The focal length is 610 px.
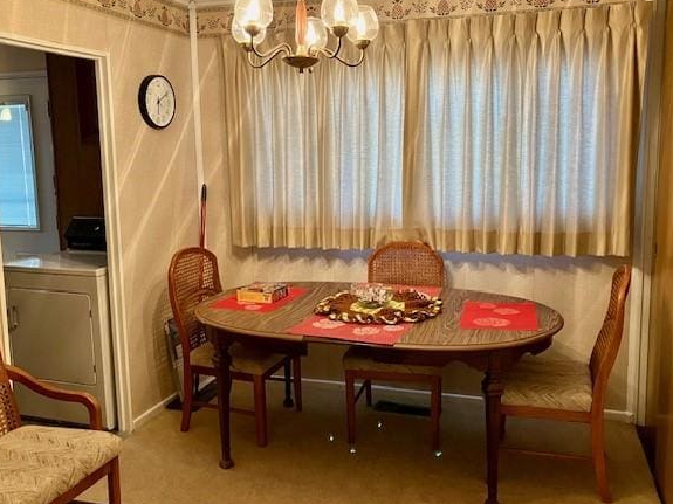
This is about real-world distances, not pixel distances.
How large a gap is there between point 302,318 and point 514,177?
1486 mm

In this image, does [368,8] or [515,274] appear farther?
[515,274]

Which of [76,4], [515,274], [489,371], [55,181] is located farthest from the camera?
[55,181]

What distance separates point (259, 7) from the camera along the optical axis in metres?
2.30

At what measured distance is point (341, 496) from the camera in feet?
9.10

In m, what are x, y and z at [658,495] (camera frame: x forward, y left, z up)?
(2.68, -1.42, -1.08)

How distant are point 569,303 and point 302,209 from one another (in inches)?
67.0

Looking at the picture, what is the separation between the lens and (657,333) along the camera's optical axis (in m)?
2.97

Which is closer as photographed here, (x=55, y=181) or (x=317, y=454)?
(x=317, y=454)

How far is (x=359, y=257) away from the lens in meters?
3.90

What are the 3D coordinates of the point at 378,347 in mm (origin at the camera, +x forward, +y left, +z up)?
(2537, -176, -399)

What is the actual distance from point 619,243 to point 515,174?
0.67m

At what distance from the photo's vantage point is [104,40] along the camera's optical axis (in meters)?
3.19

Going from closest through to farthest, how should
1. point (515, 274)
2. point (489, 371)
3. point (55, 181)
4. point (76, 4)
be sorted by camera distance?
1. point (489, 371)
2. point (76, 4)
3. point (515, 274)
4. point (55, 181)

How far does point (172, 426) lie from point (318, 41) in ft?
7.46

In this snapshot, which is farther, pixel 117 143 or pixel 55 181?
pixel 55 181

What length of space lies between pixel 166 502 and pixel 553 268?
2.38 meters

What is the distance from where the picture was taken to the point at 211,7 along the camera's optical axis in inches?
153

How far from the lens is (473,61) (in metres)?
3.41

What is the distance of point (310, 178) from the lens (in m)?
3.81

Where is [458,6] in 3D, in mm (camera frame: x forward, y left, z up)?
(3438, -693, 1398)

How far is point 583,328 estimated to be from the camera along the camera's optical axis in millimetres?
3487

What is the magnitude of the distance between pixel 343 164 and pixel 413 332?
1.46 meters
